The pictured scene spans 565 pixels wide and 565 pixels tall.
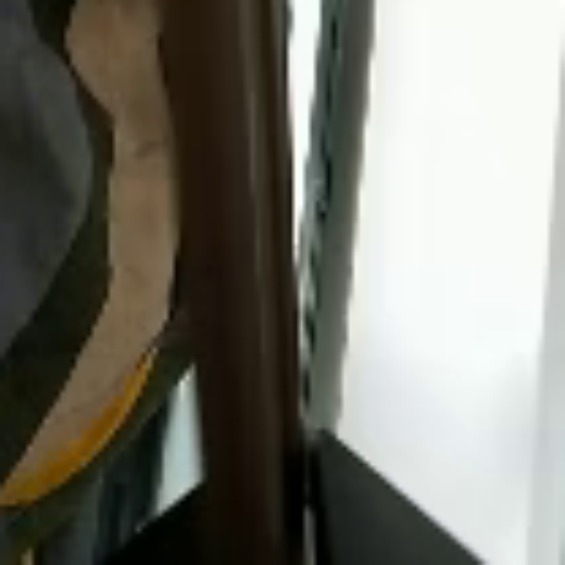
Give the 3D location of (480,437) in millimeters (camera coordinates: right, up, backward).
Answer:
(53, -41, -348)

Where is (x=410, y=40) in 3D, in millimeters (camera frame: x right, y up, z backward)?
(34, 64, -344)

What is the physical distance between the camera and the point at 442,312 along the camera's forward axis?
0.34 meters

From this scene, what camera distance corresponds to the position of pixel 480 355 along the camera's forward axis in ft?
1.14

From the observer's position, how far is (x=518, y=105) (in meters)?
0.36

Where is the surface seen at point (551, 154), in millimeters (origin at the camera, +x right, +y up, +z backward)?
(74, 35, -360)

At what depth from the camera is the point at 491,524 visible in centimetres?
34.8

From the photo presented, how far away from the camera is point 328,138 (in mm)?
334

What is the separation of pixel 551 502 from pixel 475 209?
3.25 inches

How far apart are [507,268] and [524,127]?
3.9cm

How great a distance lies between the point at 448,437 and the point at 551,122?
91 millimetres

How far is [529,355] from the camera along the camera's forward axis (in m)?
0.35

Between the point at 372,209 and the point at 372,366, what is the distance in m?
0.04

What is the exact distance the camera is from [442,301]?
345 mm

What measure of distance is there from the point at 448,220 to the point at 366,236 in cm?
2.5

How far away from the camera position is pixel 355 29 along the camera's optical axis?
339mm

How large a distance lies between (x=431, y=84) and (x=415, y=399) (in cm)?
8.3

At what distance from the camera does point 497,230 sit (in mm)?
352
